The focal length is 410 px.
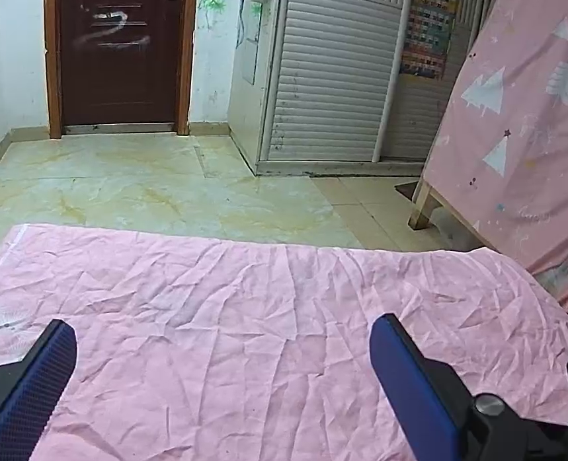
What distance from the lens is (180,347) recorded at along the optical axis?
0.280 metres

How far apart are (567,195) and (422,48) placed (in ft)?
4.360

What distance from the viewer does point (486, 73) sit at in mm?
1519

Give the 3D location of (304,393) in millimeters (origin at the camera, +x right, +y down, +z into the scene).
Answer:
(17, 113, 268)

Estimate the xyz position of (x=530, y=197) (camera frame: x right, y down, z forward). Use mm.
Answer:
(968, -117, 1367)

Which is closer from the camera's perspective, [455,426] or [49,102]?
[455,426]

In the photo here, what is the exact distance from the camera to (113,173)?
6.502 feet

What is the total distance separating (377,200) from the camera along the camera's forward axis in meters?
2.223

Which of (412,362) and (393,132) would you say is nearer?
(412,362)

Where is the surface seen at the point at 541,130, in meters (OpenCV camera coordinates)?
(1.018, -0.367, 1.317)

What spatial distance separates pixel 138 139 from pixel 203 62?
0.641m

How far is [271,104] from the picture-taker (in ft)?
6.567

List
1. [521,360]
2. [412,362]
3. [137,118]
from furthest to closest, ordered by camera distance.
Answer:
[137,118], [521,360], [412,362]

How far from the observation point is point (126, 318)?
0.949 feet

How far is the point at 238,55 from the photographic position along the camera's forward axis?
7.374 feet

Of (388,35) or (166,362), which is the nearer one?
(166,362)

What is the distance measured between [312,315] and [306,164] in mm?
1996

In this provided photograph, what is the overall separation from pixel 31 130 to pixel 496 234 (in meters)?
2.636

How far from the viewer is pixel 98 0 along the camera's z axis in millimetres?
1924

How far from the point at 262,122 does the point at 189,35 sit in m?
0.767

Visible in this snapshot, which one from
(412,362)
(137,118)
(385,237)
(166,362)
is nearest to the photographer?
(412,362)

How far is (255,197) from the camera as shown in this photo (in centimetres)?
202.1

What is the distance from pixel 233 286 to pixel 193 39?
7.524 ft
